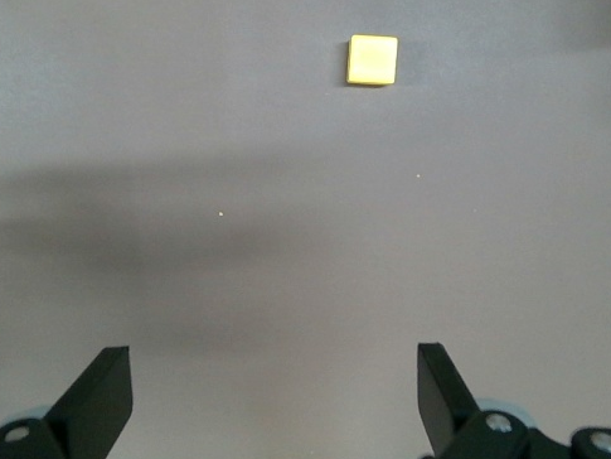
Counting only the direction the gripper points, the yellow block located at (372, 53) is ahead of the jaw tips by 15 inches.
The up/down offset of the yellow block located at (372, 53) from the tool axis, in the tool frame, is 6 inches up.
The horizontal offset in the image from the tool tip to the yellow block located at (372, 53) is 3 inches right.
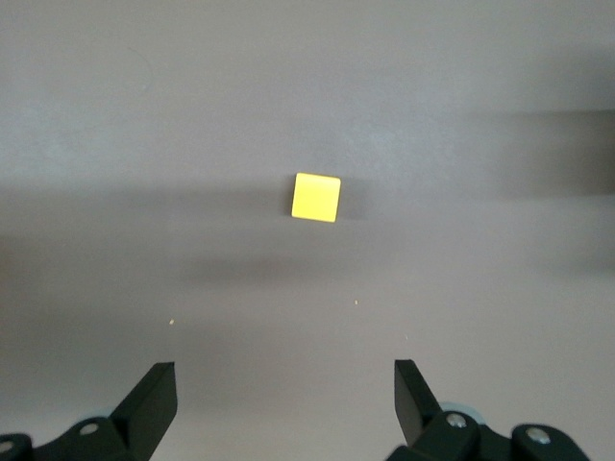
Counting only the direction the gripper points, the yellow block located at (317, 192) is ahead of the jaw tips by 11 inches.
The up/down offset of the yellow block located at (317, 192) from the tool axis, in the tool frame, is 3 inches up.
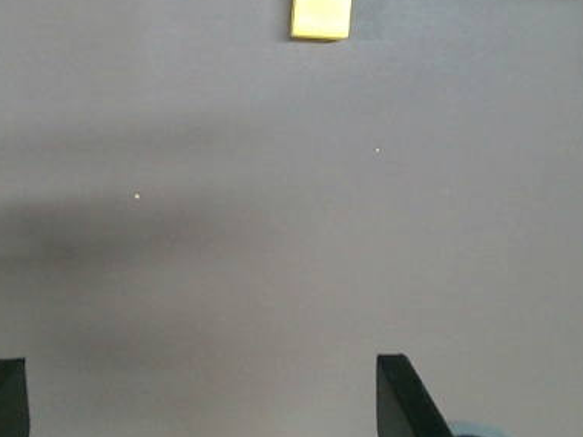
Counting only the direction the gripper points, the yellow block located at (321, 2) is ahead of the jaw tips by 15 inches.
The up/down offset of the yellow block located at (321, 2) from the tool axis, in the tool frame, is 6 inches up.
